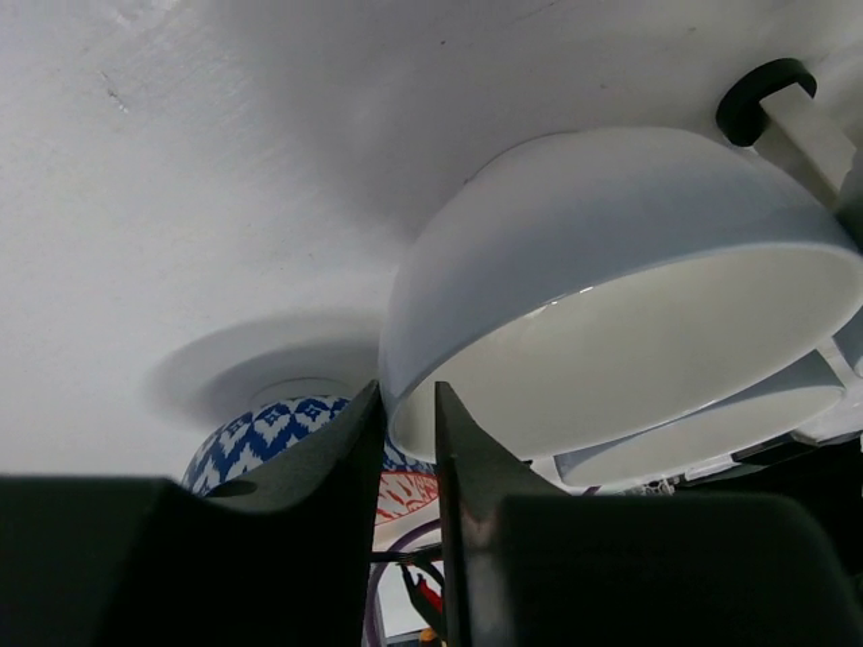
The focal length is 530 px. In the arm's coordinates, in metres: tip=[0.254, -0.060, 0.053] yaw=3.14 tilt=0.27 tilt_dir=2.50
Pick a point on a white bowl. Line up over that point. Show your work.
White bowl: at (607, 258)
Spot straight below the gripper: (381, 256)
Gap right in the picture ~ 0.035 m
Gap up in the picture ~ 0.066 m
Picture right, in the arm's axes = (cos(yaw), sin(yaw)) = (cos(3.14), sin(3.14)) = (-1.000, 0.002)
Picture up, in the arm's axes = (-sin(yaw), cos(yaw)) = (-0.002, -1.000)
Move = gap right * picture right + gap up * picture up = 0.035 * (-1.000, 0.002) + 0.066 * (-0.002, -1.000) = (-0.035, -0.066) m
Target = tip + move = (0.254, -0.060) + (-0.035, -0.066) = (0.219, -0.126) m
Length of the move = sqrt((-0.035)**2 + (-0.066)**2) = 0.075 m
Lined up before moving (within 0.02 m)? 0.075 >= 0.02, so no
